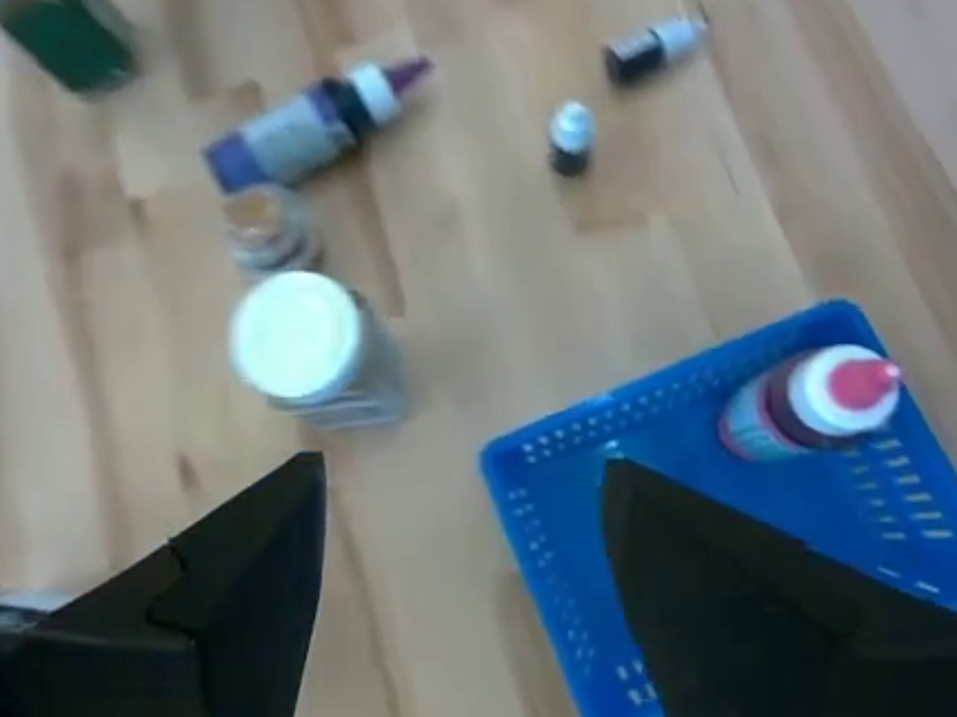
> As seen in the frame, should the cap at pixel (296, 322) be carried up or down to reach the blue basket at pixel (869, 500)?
down
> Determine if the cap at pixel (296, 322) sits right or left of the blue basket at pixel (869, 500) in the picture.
left
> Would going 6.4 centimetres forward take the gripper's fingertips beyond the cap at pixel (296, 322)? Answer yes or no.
No.
